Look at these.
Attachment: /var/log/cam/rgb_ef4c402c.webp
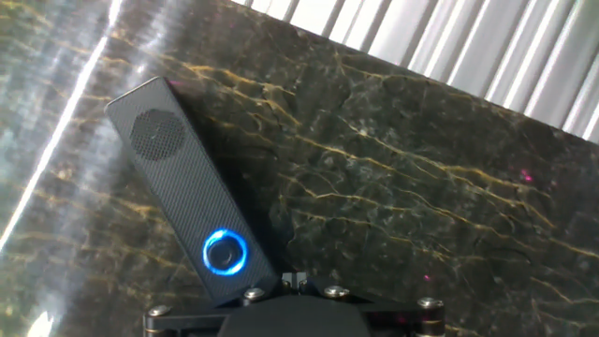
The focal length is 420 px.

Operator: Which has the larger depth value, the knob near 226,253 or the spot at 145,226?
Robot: spot at 145,226
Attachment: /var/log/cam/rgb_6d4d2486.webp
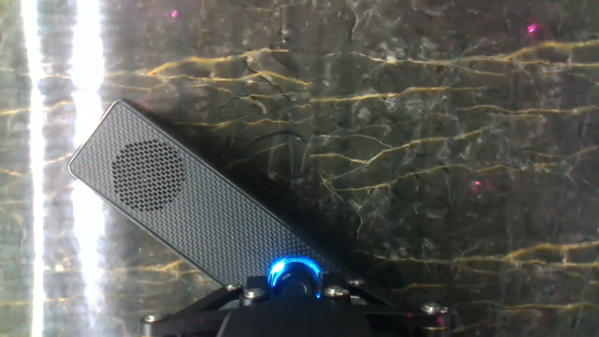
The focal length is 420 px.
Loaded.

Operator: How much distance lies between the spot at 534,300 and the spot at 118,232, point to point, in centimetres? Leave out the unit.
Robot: 32.0
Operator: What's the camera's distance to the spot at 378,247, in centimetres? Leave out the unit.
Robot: 32.1
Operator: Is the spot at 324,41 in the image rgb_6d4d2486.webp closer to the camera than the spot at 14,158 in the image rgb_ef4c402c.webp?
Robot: Yes
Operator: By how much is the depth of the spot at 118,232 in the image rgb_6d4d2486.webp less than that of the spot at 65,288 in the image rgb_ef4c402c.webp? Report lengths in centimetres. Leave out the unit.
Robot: 9.5
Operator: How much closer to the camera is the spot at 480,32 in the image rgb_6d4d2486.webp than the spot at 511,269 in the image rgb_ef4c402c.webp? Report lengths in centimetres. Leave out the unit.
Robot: 9.0
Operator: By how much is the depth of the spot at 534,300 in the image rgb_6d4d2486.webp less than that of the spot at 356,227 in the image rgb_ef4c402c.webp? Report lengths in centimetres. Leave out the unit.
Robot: 7.6
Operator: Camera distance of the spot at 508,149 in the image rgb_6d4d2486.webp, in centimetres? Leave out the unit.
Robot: 31.5
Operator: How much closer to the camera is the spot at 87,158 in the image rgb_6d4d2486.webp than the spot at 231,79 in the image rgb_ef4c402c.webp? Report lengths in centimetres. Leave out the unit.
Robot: 15.1
